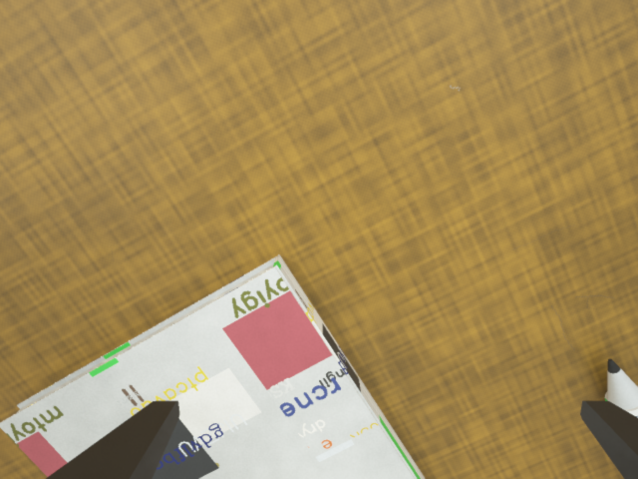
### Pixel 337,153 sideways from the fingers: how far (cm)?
0.9 cm to the left

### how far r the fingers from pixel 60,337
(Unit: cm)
17.1 cm

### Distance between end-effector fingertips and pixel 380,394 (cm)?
12.5 cm

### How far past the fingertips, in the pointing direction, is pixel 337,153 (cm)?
10.3 cm

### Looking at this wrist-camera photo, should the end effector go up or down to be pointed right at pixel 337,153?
Up

